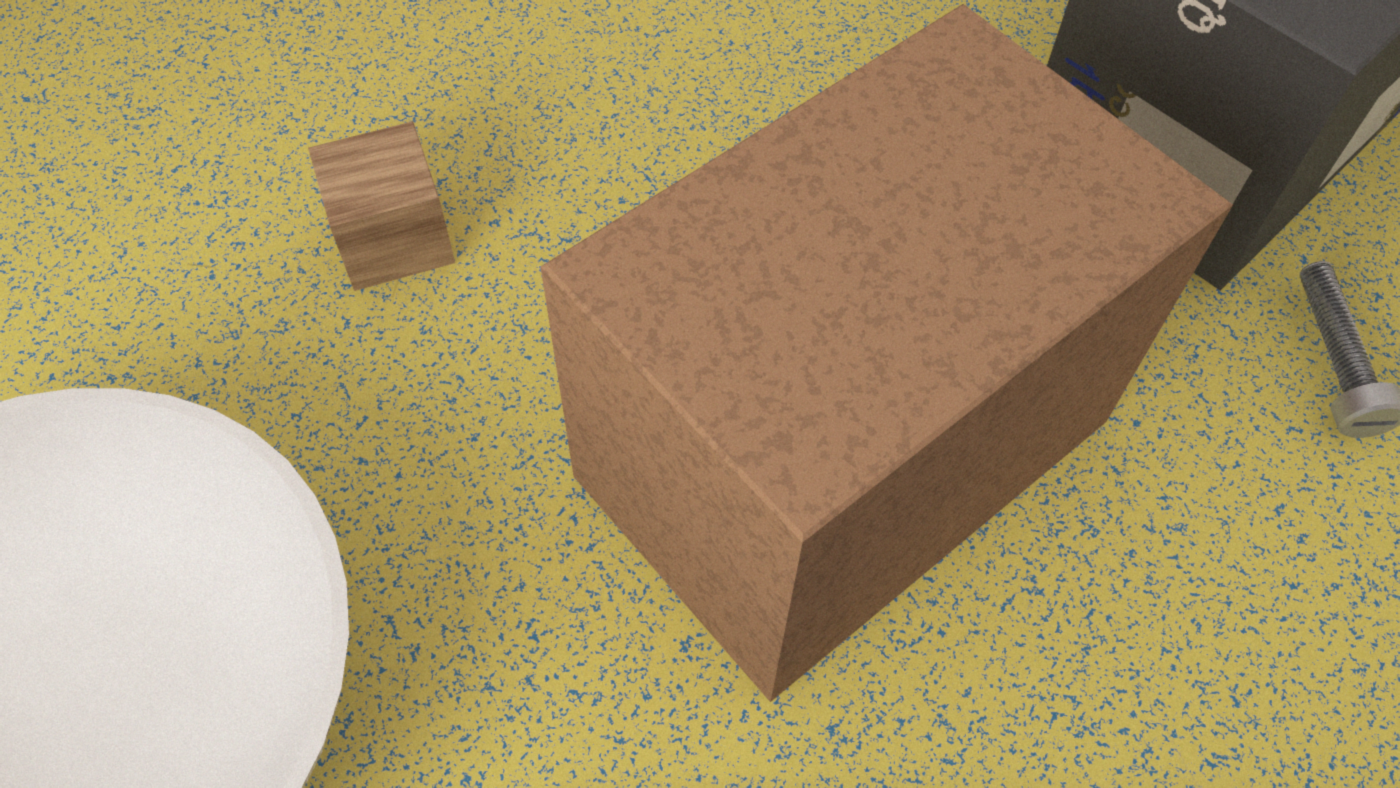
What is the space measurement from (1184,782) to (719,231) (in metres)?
0.147

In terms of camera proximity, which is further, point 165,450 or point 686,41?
point 686,41

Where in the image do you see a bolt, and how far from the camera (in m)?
(1349, 360), 0.295 m

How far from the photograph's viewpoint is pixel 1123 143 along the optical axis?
9.23 inches

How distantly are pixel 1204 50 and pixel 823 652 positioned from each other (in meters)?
0.157

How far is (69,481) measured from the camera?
0.875 ft

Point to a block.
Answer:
(382, 205)

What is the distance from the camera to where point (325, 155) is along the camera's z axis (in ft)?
0.993

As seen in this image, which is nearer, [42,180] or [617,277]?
[617,277]

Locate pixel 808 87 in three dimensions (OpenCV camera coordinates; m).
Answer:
(0.031, -0.087, 0.353)

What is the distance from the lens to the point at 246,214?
12.84 inches

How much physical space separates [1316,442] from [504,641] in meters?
0.194

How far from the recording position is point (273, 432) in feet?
0.959

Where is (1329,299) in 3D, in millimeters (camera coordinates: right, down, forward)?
(153, -23, 303)

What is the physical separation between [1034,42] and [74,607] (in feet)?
0.956

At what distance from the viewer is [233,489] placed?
0.861 ft

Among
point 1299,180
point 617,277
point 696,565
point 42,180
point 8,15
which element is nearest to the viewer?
point 617,277

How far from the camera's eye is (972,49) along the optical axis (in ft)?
0.810

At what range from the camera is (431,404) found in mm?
297
